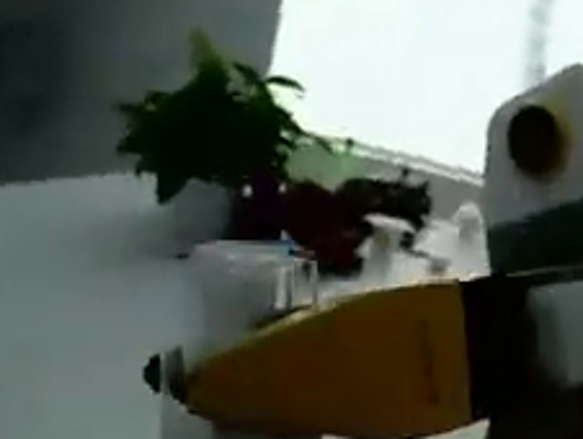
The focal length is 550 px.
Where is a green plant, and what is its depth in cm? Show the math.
Pixel: (217, 130)
Opposite edges: (145, 97), (284, 172)
Apparent size = √((284 - 145)² + (172 - 97)²) = 158 px
True size ≈ 30.1 cm
Distance = focal length · true size / apparent size = 550 · 30.1 / 158 = 104.8 cm
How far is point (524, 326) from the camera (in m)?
0.096
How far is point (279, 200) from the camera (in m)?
1.030
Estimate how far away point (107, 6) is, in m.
2.639
